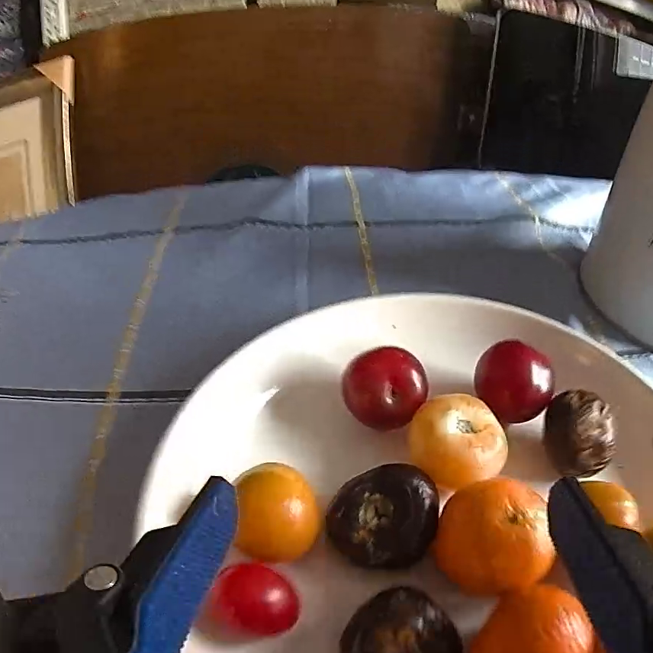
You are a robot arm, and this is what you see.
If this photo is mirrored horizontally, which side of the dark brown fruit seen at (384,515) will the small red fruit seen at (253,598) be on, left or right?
Right.

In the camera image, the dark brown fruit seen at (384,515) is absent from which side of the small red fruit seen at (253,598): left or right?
Left.

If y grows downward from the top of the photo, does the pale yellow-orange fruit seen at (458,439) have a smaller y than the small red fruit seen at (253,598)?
Yes.

